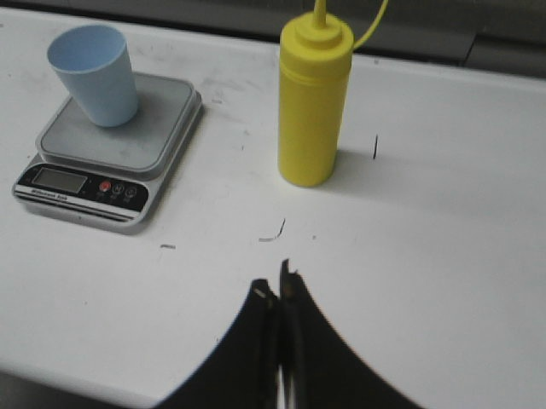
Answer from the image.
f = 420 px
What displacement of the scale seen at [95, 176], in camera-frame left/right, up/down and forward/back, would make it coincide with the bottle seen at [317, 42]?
0.221 metres right, 0.101 metres up, 0.115 metres back
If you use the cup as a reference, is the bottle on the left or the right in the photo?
right
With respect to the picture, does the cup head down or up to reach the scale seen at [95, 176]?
down
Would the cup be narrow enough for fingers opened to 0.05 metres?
nope
